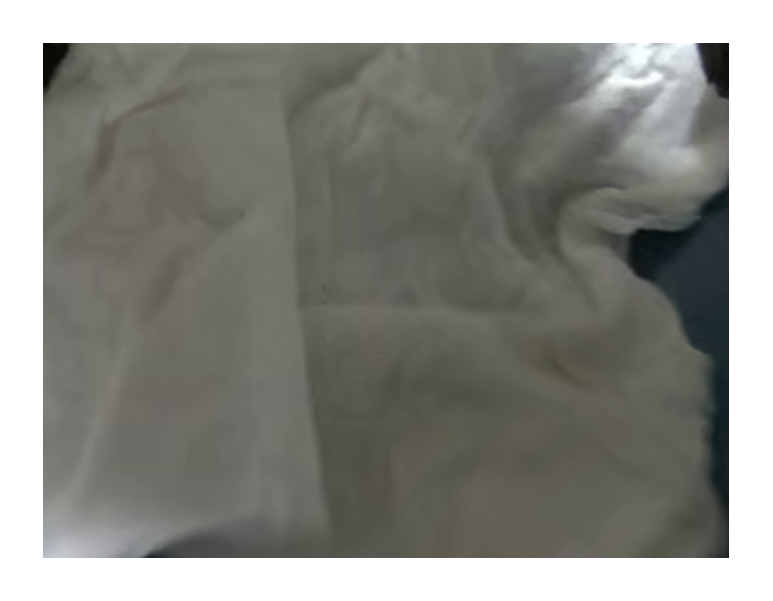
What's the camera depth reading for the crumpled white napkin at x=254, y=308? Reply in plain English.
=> 3.9 inches from the camera.
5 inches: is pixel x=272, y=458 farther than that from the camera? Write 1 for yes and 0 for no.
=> 0
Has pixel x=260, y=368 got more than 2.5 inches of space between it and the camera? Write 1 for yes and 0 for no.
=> 1
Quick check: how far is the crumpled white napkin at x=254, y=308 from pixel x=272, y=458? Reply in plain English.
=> I'd say 0.8 inches.
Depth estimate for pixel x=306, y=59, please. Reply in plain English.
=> About 4.0 inches.
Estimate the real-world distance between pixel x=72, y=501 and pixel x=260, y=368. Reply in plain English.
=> roughly 1.2 inches
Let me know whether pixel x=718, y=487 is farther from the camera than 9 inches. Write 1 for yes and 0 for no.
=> 0
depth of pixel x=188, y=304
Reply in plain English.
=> That's 3.8 inches.
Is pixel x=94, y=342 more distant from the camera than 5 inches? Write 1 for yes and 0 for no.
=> 0
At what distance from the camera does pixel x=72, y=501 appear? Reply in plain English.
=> Roughly 3.6 inches.
